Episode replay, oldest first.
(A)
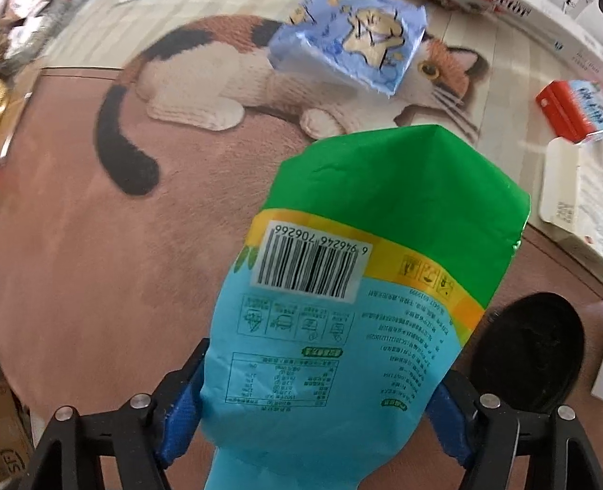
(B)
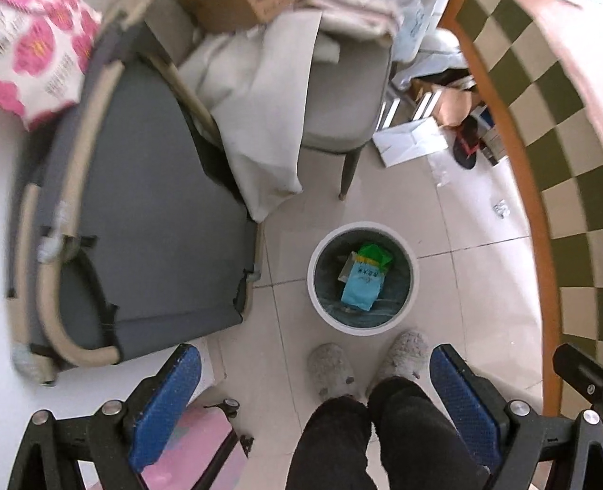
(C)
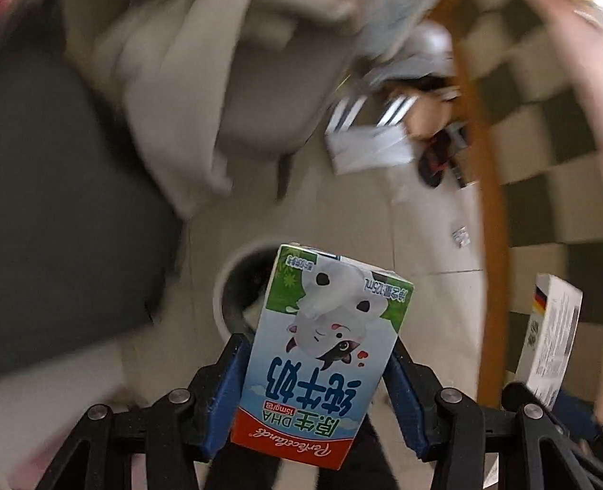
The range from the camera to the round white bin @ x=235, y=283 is 0.605 metres.
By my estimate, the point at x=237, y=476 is 0.433 metres from the camera.
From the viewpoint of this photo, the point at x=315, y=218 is 0.844 metres away.
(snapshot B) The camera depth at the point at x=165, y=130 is 0.380 metres.
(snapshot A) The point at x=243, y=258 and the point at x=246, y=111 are 0.120 metres apart.
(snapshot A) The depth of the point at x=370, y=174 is 0.073 metres.
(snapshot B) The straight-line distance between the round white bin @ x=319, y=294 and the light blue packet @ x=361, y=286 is 0.137 metres.
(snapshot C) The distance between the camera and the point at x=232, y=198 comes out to 0.821 metres.
